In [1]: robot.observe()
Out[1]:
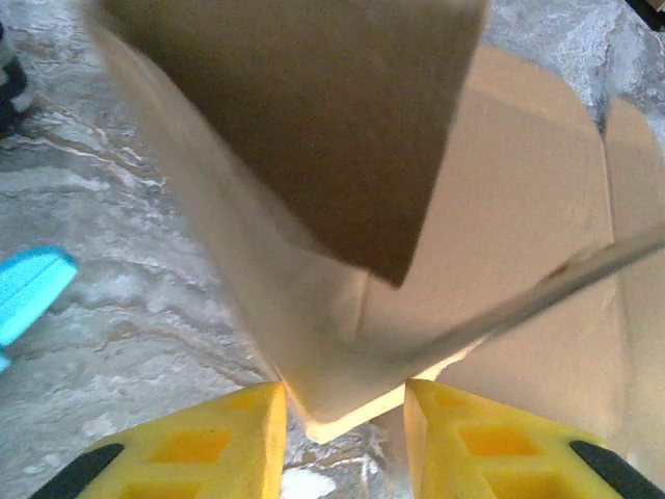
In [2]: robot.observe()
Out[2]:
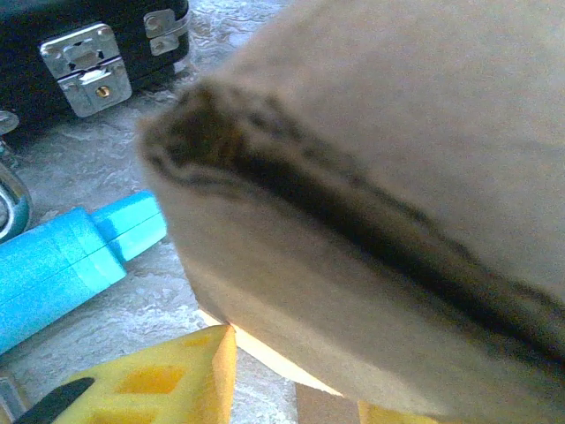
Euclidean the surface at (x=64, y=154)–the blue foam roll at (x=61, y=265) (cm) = 6.9
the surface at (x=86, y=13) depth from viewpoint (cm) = 12.4
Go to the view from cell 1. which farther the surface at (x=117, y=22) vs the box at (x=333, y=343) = surface at (x=117, y=22)
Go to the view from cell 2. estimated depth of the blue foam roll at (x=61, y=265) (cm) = 11.6
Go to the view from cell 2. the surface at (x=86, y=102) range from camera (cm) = 14.8
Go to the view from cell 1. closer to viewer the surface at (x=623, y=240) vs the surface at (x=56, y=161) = surface at (x=56, y=161)
